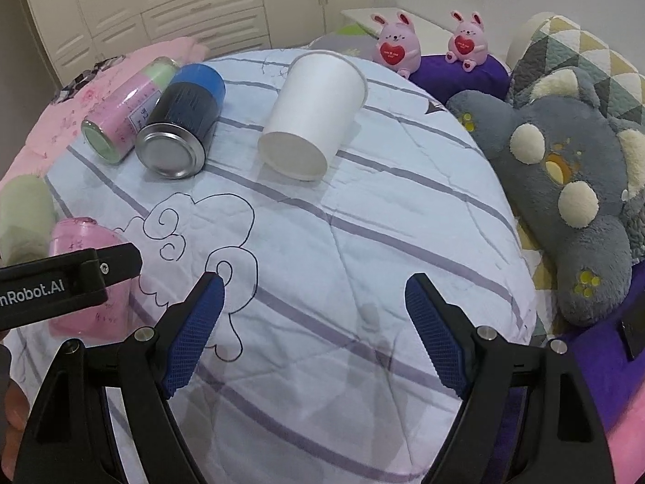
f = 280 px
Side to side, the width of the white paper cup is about 5.7 cm.
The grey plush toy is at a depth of 44.8 cm.
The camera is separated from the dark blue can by 19.8 cm.
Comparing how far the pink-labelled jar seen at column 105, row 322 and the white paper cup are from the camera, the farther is the white paper cup.
